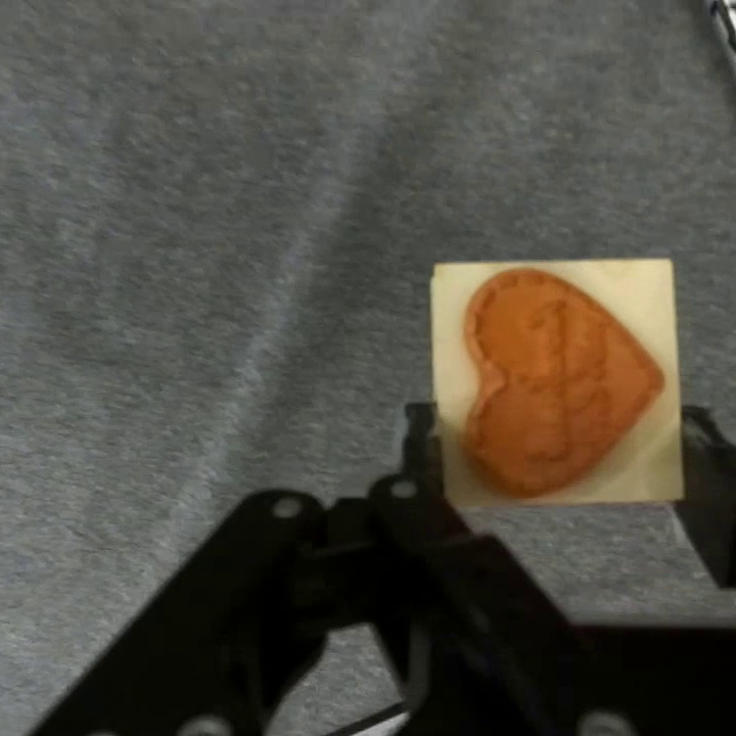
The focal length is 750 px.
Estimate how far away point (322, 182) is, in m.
0.251
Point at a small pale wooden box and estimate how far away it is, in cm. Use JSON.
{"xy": [637, 473], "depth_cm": 15.2}
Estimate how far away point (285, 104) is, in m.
0.246
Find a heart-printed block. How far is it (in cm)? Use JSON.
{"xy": [573, 381], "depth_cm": 14.9}
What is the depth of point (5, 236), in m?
0.268
